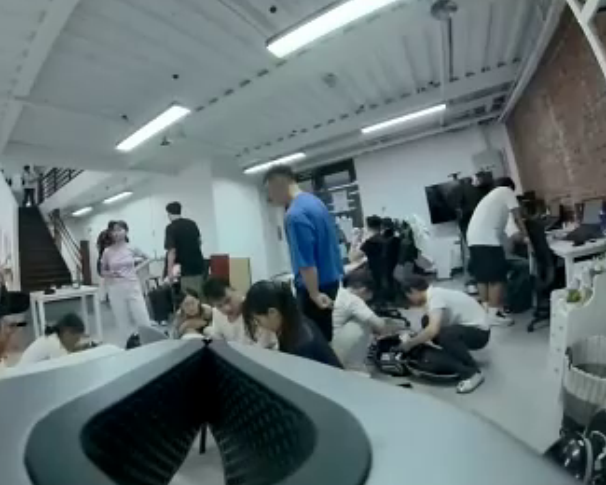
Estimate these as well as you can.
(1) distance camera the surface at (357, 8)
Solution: 5.0 feet
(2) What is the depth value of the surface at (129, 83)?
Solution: 7.1 feet
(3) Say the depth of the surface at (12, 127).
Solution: 5.9 feet
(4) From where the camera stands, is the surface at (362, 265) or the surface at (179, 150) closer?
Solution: The surface at (362, 265)
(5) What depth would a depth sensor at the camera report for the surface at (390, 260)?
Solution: 11.0 feet
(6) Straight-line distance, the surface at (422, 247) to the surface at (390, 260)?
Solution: 2.7 feet
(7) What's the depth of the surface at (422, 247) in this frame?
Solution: 12.8 feet
